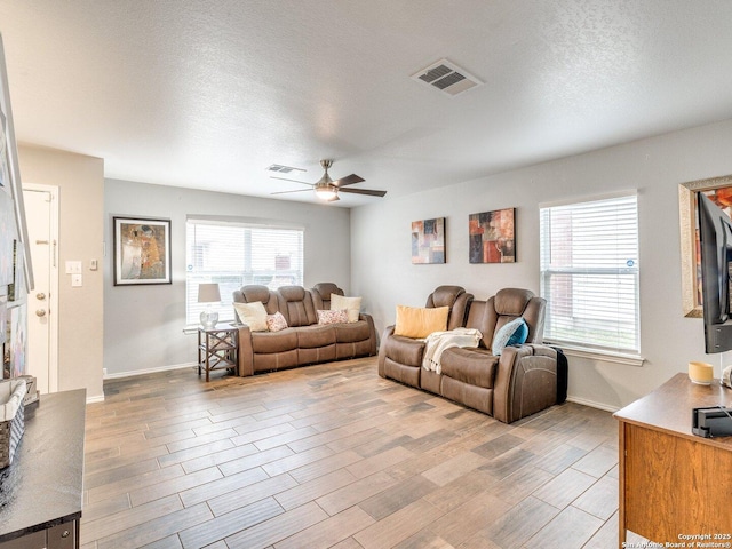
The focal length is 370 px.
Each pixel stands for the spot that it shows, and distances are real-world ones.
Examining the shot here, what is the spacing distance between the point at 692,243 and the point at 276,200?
5.32 metres

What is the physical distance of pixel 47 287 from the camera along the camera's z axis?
143 inches

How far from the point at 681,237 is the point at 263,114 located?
3630 millimetres

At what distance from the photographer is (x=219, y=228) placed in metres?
5.67

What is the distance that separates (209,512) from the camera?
206cm

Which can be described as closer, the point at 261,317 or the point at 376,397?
the point at 376,397

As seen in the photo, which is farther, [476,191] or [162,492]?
[476,191]

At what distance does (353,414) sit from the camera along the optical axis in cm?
346

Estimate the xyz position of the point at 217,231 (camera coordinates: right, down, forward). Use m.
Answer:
(-2.28, -0.66, 5.66)

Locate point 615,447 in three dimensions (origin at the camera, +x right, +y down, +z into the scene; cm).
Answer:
(191, 132, 280)

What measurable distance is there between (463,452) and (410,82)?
8.60 ft

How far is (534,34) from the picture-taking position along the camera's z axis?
6.21ft

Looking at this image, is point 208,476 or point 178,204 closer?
point 208,476

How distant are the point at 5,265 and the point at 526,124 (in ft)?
11.1

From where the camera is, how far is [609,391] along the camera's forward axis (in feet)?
11.8

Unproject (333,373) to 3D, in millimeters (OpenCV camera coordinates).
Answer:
(-433, 1315, 4883)

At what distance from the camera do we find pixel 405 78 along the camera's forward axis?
2309 millimetres

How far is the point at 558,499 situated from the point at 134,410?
3.70m

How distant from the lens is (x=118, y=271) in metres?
4.84

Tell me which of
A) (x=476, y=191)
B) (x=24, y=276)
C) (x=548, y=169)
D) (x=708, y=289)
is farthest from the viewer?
(x=476, y=191)

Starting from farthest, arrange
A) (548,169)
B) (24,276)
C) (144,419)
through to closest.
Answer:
(548,169)
(144,419)
(24,276)

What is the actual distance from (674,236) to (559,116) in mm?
1524

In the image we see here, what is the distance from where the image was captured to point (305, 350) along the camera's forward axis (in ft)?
17.3
